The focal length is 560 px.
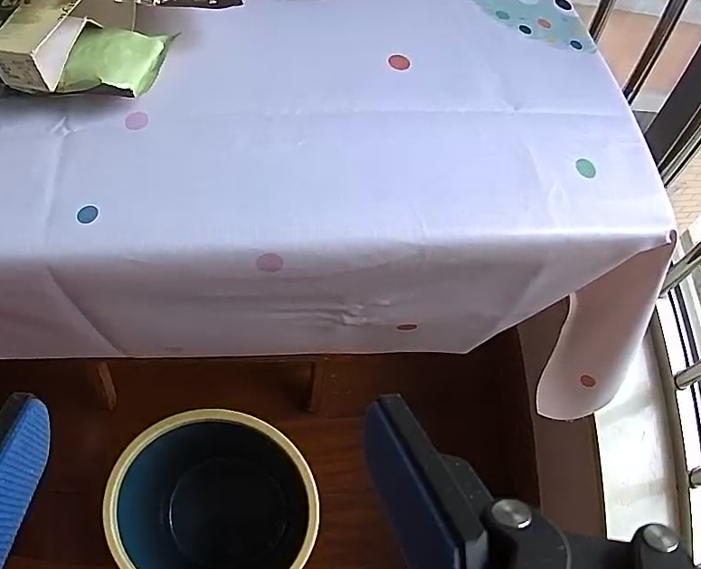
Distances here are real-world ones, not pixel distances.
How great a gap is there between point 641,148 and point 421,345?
190 millimetres

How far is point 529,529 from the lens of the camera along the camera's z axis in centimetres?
7.7

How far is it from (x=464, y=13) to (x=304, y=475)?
1.594ft

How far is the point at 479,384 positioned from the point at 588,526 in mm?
381

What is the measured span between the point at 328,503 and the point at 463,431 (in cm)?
25.2

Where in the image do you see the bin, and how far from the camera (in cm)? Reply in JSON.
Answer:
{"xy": [211, 510], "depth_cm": 78.1}

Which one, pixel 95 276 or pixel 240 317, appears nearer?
pixel 95 276

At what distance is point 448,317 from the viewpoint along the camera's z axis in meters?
0.327

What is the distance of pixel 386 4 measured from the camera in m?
0.322

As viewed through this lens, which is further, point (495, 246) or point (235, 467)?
point (235, 467)

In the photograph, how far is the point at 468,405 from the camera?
0.925 m

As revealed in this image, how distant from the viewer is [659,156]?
605mm

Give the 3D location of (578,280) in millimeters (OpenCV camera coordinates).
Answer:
(133, 0, 301)

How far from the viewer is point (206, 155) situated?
259mm

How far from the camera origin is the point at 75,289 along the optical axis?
0.832 feet

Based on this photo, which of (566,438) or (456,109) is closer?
(456,109)

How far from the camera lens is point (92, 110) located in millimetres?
264

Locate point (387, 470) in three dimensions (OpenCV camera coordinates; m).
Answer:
(0.009, 0.036, 0.104)
